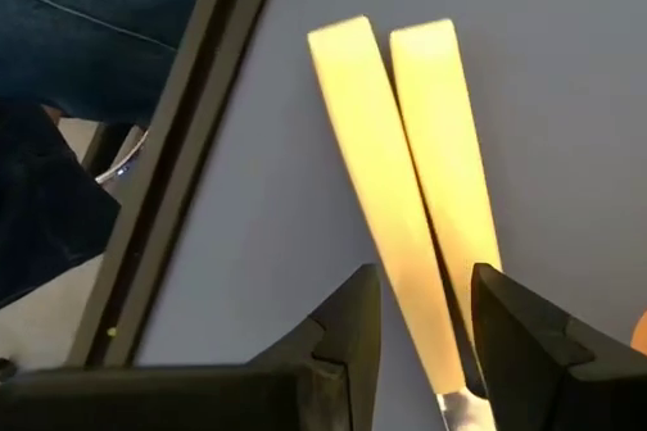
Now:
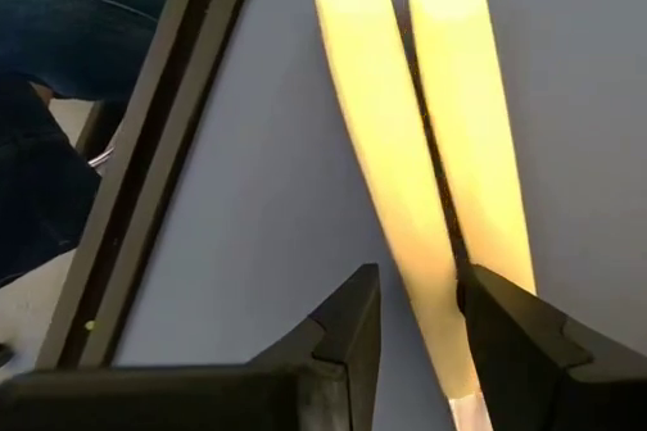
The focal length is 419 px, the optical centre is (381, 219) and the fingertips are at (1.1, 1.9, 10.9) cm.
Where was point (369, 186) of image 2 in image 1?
[363, 202]
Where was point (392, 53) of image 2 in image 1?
[379, 90]
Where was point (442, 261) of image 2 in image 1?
[428, 262]
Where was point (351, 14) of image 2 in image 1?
[341, 59]
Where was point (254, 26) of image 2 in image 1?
[259, 66]
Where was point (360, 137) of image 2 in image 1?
[354, 161]
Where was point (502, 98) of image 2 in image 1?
[472, 126]
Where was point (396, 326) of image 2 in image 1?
[389, 326]
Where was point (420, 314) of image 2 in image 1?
[408, 314]
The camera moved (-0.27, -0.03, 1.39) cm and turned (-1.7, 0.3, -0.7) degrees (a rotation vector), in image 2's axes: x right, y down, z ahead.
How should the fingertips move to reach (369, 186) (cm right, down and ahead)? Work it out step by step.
In image 1: (363, 202)
Lens distortion: small
Without the rotation = (363, 202) rotated by (1.7, -0.3, 0.7) degrees = (361, 189)
Parallax in x = 361 - 369 = -8 px, too small to triangulate
Estimated depth ≈ 10.6 cm
Right of the camera = (x - centre x) × depth / focal length = (369 - 381) × 10.6 / 419 = -0.3 cm
Down from the camera = (y - centre y) × depth / focal length = (186 - 219) × 10.6 / 419 = -0.8 cm
Offset = (right, down, depth) - fingertips = (-0.3, -0.8, 10.6) - (1.1, 1.9, 10.9) = (-1.4, -2.7, -0.3) cm
Between the fingers? no
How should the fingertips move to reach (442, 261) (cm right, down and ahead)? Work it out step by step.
In image 1: (428, 262)
Lens distortion: small
Without the rotation = (428, 262) rotated by (1.7, -0.3, 0.7) degrees = (425, 250)
Parallax in x = 425 - 442 = -17 px
Pixels from centre = 425 - 381 = 44 px
Depth = (focal length × move right - pixels from centre × move ahead) / parallax = (419 × (-0.27) - 44 × 1.39) / (-17) = (-113.13 - 61.16) / (-17) = -174.29 / (-17) = 10.3 cm
Right of the camera = (x - centre x) × depth / focal length = (442 - 381) × 10.3 / 419 = 1.5 cm
Down from the camera = (y - centre y) × depth / focal length = (261 - 219) × 10.3 / 419 = 1.0 cm
Offset = (right, down, depth) - fingertips = (1.5, 1.0, 10.3) - (1.1, 1.9, 10.9) = (0.4, -0.9, -0.6) cm
Between the fingers? maybe
